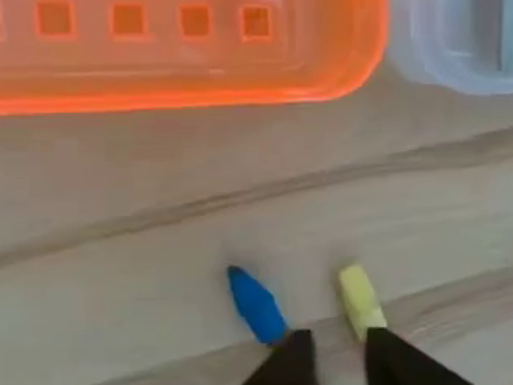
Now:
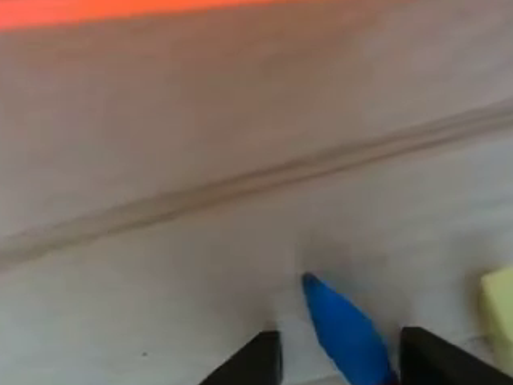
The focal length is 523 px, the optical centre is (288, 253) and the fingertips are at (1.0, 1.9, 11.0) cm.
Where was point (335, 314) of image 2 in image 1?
[252, 294]
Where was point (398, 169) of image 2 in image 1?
[284, 202]
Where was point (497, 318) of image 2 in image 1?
[349, 297]
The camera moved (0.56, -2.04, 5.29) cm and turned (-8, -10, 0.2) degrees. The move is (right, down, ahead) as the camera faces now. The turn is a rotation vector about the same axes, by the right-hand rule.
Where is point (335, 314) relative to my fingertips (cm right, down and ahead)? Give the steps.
Same point in image 1: (252, 294)
Lens distortion: small
With the camera's turn undone = (252, 294) rotated by (8, 10, -0.2) degrees = (344, 221)
Parallax in y = 221 - 314 = -93 px
Pixels from centre = 221 - 253 = -32 px
Depth = (focal length * move down - pixels from centre * move ahead) / parallax = (523 * (-2.04) - (-32) * 5.29) / (-93) = (-1066.92 - (-169.28)) / (-93) = -897.64 / (-93) = 9.7 cm
Right of the camera = (x - centre x) * depth / focal length = (335 - 288) * 9.7 / 523 = 0.9 cm
Down from the camera = (y - centre y) * depth / focal length = (314 - 253) * 9.7 / 523 = 1.1 cm
Offset = (right, down, depth) - fingertips = (0.9, 1.1, 9.7) - (1.0, 1.9, 11.0) = (-0.1, -0.8, -1.3) cm
Between the fingers? maybe
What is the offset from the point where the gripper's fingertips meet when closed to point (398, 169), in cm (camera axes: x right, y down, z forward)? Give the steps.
Same point in image 1: (284, 202)
Lens distortion: small
With the camera's turn undone = (284, 202) rotated by (8, 10, -0.2) degrees = (377, 125)
Parallax in y = 125 - 169 = -44 px
Pixels from centre = 125 - 253 = -128 px
Depth = (focal length * move down - pixels from centre * move ahead) / parallax = (523 * (-2.04) - (-128) * 5.29) / (-44) = (-1066.92 - (-677.12)) / (-44) = -389.8 / (-44) = 8.9 cm
Right of the camera = (x - centre x) * depth / focal length = (398 - 288) * 8.9 / 523 = 1.9 cm
Down from the camera = (y - centre y) * depth / focal length = (169 - 253) * 8.9 / 523 = -1.4 cm
Offset = (right, down, depth) - fingertips = (1.9, -1.4, 8.9) - (1.0, 1.9, 11.0) = (0.9, -3.3, -2.1) cm
Between the fingers? no
